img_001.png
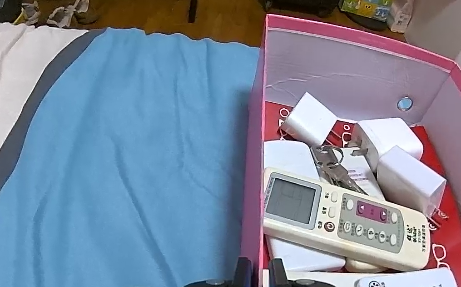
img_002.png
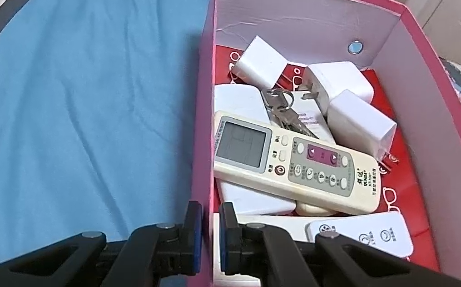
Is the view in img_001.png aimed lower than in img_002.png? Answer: No.
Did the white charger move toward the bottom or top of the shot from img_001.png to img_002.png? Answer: Top.
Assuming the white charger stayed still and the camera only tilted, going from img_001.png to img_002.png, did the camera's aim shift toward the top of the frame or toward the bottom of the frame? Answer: Toward the bottom of the frame.
